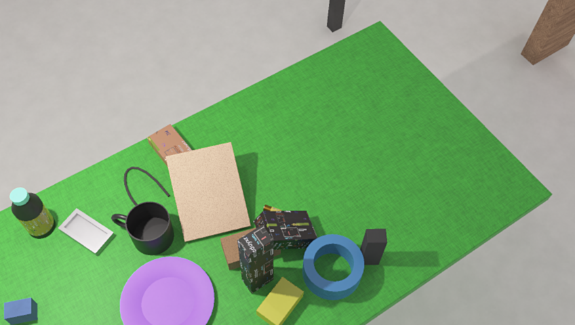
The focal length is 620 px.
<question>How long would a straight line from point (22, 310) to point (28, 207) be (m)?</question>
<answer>0.185</answer>
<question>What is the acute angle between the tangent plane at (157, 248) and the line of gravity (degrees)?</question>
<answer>1</answer>
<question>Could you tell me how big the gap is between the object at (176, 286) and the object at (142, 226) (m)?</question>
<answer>0.014</answer>
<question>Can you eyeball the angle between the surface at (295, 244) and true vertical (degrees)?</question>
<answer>0</answer>
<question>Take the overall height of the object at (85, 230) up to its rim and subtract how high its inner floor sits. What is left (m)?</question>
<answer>0.008</answer>
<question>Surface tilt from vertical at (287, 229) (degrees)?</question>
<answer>59</answer>
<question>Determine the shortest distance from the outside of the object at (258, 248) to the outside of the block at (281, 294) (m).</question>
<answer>0.016</answer>
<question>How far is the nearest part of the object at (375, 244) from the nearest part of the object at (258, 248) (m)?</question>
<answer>0.172</answer>
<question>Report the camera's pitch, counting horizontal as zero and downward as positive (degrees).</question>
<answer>59</answer>
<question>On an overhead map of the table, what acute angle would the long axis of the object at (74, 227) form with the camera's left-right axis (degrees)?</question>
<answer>33</answer>
